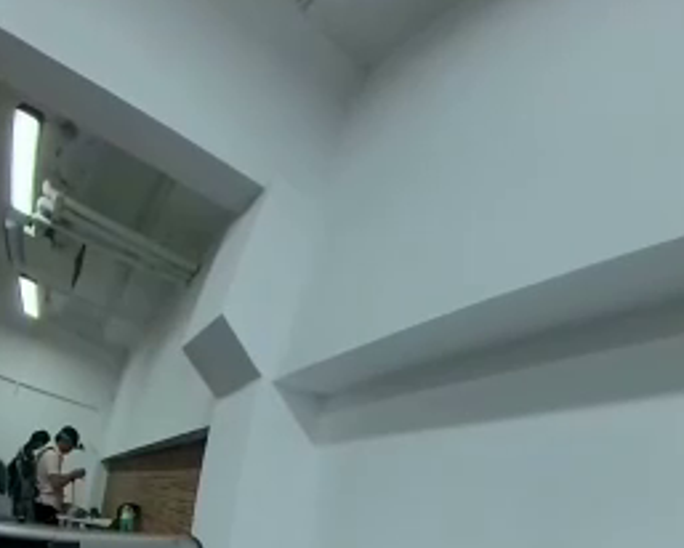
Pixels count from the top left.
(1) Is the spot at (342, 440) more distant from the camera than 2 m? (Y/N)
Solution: N
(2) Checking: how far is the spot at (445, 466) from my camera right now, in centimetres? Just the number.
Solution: 70.4
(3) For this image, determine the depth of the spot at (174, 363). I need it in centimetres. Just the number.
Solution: 262.3
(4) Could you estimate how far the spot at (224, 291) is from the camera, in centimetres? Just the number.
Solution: 125.5
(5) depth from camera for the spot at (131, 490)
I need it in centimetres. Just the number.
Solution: 310.0
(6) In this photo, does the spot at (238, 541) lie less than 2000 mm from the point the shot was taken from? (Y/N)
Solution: Y
